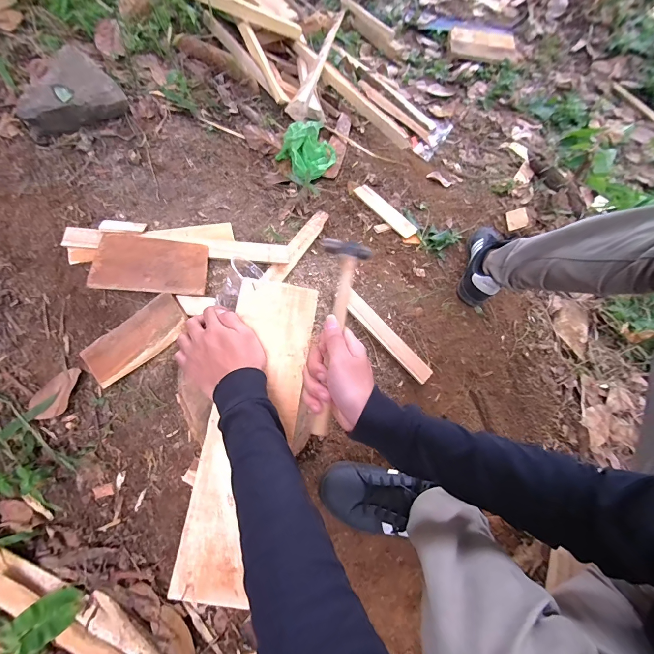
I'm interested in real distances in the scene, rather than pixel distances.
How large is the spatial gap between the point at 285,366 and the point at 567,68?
206.6cm

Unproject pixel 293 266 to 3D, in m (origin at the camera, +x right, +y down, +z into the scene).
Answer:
(-0.068, -0.124, 0.674)

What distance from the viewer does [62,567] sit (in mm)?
631

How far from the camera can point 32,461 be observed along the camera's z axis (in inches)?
23.68

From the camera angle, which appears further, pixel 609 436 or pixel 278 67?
pixel 278 67

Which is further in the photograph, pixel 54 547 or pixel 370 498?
pixel 54 547

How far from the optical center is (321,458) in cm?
57.6

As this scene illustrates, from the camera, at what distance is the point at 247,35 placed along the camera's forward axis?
0.985m

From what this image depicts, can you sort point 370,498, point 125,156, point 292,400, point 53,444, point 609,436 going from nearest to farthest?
point 292,400, point 370,498, point 53,444, point 125,156, point 609,436

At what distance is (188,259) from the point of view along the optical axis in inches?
23.94

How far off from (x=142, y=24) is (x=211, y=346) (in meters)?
0.853

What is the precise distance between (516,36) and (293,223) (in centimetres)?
174.8

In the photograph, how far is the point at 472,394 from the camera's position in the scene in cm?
72.2

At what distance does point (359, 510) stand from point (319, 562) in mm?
302

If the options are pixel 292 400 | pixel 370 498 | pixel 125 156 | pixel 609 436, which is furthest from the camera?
pixel 609 436

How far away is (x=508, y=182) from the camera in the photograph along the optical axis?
106.8 centimetres

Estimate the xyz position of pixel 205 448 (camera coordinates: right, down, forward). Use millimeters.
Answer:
(-152, 153, 413)

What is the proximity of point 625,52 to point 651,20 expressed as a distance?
0.950 ft

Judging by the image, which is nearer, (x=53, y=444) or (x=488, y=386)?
(x=53, y=444)

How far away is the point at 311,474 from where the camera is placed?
567mm

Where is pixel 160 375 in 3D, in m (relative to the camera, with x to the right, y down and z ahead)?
(-0.300, 0.087, 0.592)

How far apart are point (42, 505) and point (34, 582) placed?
5.44 inches

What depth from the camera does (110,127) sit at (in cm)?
66.3
